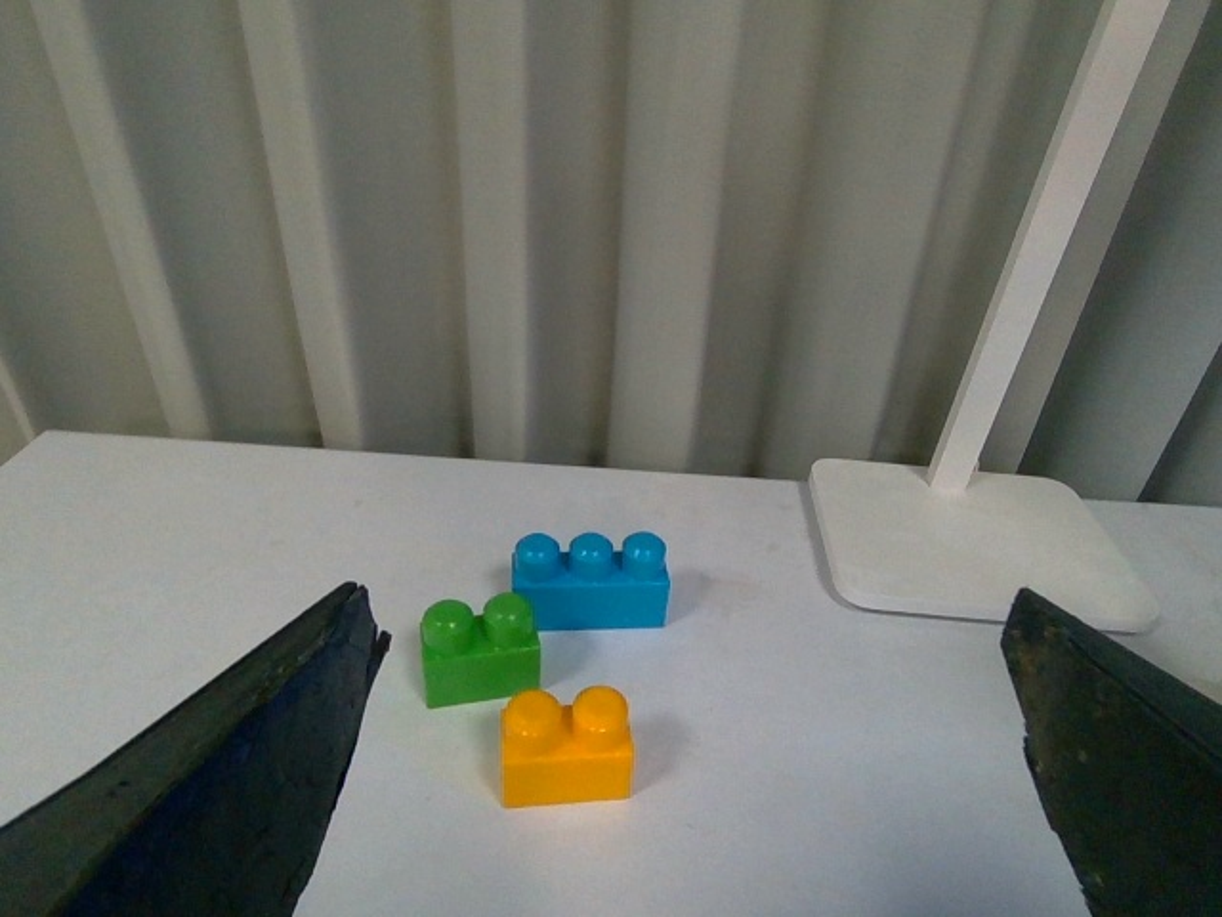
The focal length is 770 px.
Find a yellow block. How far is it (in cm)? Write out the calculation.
Position in the image: (568, 751)
Edges: (500, 750), (632, 742)
Apparent size = √((632 - 500)² + (750 - 742)²) = 132 px
Real size ≈ 6.3 cm
Depth = focal length × real size / apparent size = 770 × 6.3 / 132 = 36.8 cm
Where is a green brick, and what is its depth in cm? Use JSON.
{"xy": [480, 652], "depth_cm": 41.5}
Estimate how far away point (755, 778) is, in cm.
40.6
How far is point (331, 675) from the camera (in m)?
0.085
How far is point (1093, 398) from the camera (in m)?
0.658
